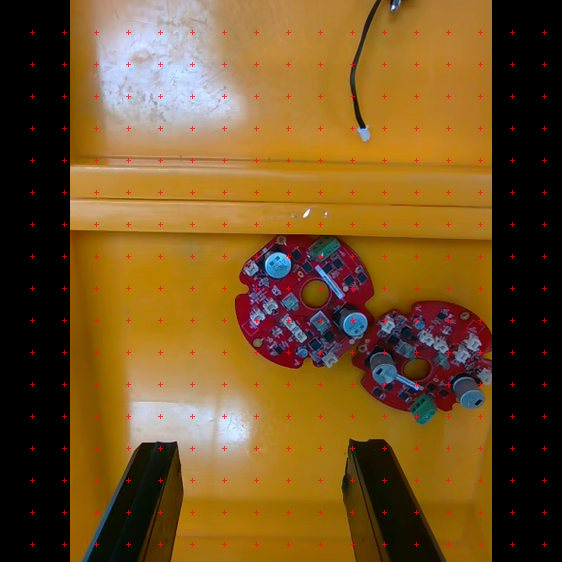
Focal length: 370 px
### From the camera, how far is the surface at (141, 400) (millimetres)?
From the lens, the surface at (141, 400) is about 276 millimetres away.

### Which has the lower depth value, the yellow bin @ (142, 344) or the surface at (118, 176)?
Looking at the yellow bin @ (142, 344) and the surface at (118, 176), what sits nearer the lens is the surface at (118, 176).

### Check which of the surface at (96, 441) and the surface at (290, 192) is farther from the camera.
Of the surface at (96, 441) and the surface at (290, 192), the camera is farther from the surface at (96, 441).

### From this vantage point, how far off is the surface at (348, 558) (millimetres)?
Seen from the camera, the surface at (348, 558) lies at a depth of 308 millimetres.

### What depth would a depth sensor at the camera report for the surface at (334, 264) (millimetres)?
Seen from the camera, the surface at (334, 264) lies at a depth of 246 millimetres.

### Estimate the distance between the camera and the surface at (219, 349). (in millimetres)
The distance between the camera and the surface at (219, 349) comes out to 266 millimetres.

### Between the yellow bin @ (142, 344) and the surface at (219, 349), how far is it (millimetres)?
distance from the surface at (219, 349) to the yellow bin @ (142, 344) is roughly 55 millimetres

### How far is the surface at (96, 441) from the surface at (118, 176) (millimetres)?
The distance separating the surface at (96, 441) and the surface at (118, 176) is roughly 214 millimetres.

